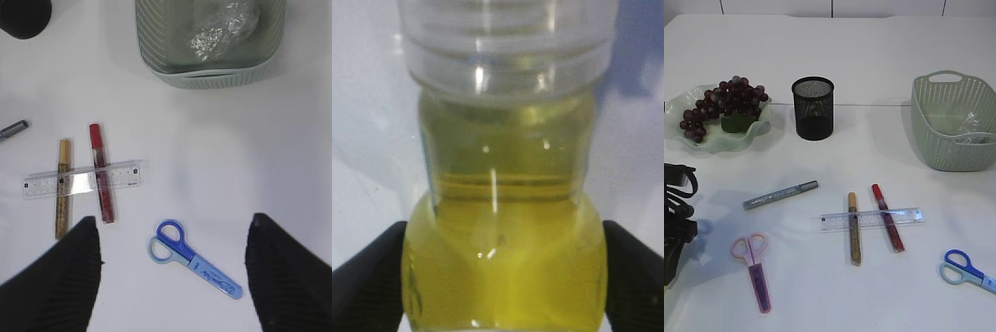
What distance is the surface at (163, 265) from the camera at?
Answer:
0.421 m.
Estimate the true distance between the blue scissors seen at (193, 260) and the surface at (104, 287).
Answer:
Looks like 0.120 m.
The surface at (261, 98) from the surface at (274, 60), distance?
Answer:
Around 0.049 m, point to point.
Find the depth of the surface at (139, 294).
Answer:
Maybe 0.425 m.
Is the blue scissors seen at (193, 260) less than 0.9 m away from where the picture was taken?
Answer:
yes
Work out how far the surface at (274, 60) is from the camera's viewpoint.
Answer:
Maybe 0.412 m.
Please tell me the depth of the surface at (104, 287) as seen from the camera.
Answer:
Estimated at 0.436 m.
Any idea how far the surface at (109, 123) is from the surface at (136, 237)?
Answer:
It's about 0.154 m.
